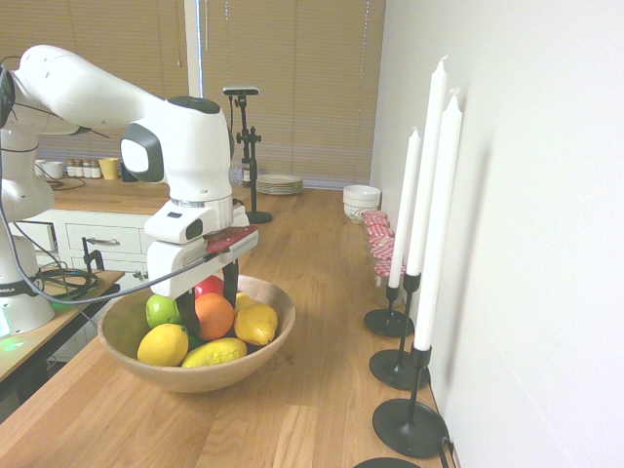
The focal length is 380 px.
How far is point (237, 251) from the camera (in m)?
0.63
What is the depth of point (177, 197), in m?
0.53
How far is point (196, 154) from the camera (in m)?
0.49
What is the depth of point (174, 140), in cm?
49.1
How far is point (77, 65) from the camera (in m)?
0.63
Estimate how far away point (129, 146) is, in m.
0.53
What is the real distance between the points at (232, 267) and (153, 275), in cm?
15.4
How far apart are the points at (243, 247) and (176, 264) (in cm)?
15.0
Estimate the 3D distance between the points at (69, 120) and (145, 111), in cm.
12.4
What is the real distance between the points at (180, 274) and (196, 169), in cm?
14.4
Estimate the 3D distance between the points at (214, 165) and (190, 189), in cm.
4.6
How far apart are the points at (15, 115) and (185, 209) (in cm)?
45.7
